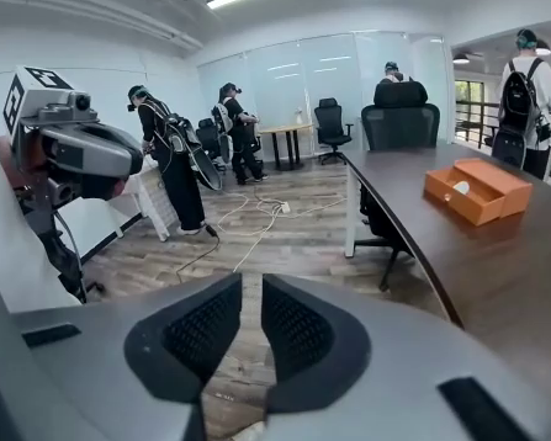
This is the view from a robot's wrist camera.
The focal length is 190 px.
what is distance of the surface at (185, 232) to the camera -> 186 cm
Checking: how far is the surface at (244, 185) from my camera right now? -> 288 cm
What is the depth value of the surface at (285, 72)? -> 290 cm
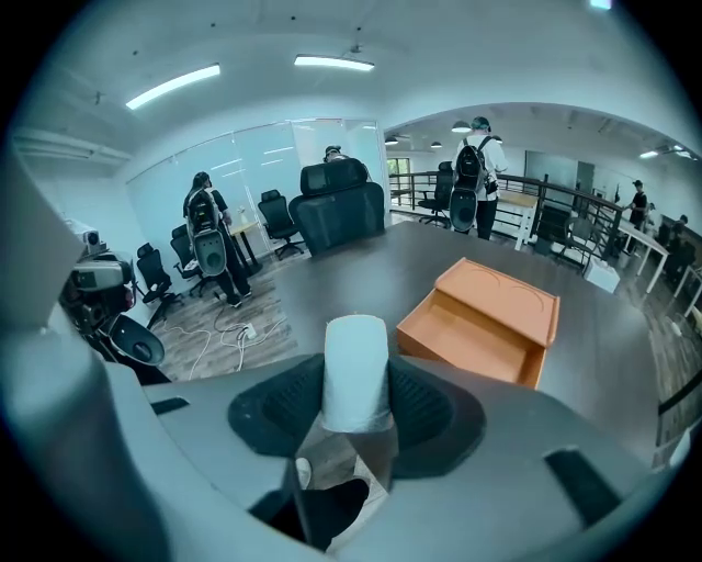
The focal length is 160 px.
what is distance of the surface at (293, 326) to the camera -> 40 cm
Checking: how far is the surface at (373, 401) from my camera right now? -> 10 cm
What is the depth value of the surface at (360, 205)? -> 87 cm
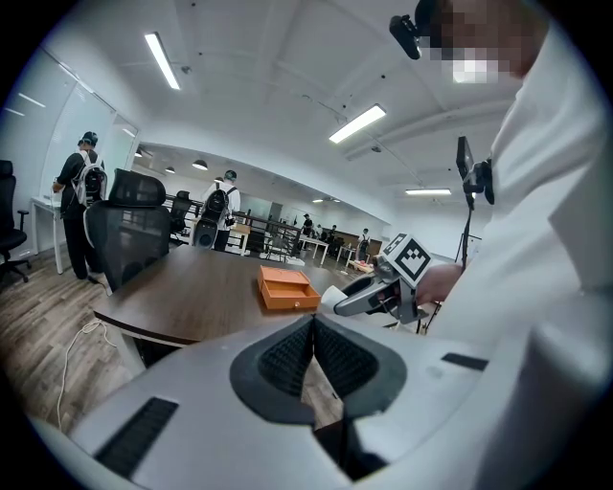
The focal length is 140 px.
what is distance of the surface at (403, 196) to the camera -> 475 cm
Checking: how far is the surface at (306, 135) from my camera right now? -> 313 cm
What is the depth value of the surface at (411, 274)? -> 20 cm
